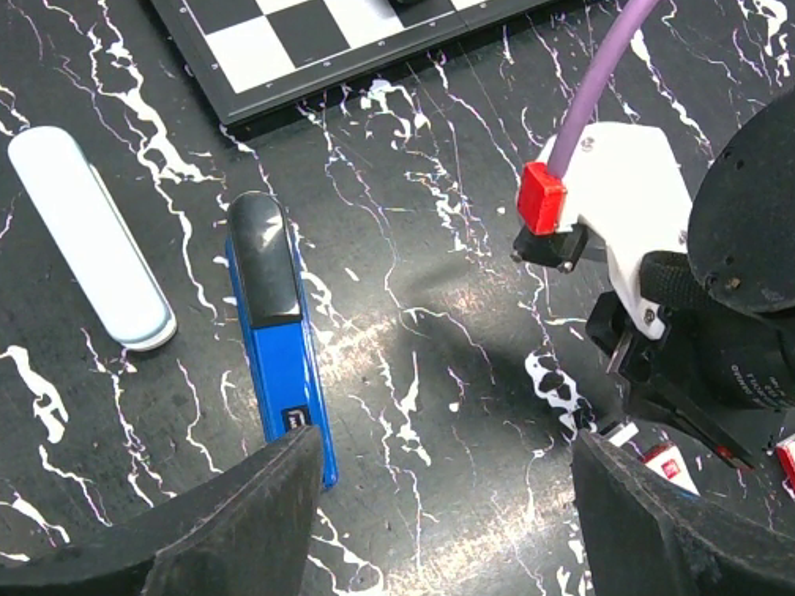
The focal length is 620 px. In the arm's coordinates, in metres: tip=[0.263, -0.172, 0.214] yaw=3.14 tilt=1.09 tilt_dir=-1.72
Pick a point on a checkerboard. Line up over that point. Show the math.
Checkerboard: pixel (264, 48)
Going straight down, the gripper lands at: (351, 469)
Error right in the image ~ -0.060 m
Error up in the image ~ 0.227 m
Image right, in the arm's axes = (cos(yaw), sin(yaw)) = (cos(3.14), sin(3.14)) = (-1.000, 0.002)
Image up, in the arm's axes = (-sin(yaw), cos(yaw)) = (-0.002, -1.000)
Move = error right * image right + error up * image up = -0.060 * (-1.000, 0.002) + 0.227 * (-0.002, -1.000) = (0.060, -0.227) m
Goal = tip + move = (0.263, -0.172) + (0.060, -0.227) = (0.323, -0.399) m
Distance to move = sqrt(0.060**2 + (-0.227)**2) = 0.235 m
Lined up already (within 0.02 m)? 0.235 >= 0.02, so no
